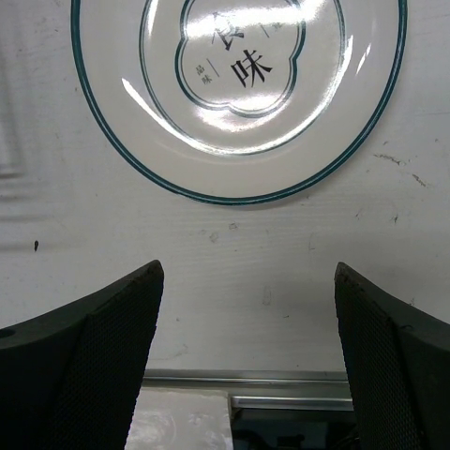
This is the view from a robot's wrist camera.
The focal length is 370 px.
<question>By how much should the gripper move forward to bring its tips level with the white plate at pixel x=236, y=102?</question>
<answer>About 10.9 centimetres, forward only.</answer>
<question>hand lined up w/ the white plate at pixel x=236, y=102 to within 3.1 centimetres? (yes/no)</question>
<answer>yes</answer>
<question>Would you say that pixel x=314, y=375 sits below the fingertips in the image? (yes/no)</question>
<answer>Yes.</answer>
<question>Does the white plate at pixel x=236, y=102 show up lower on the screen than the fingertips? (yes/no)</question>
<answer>No.</answer>
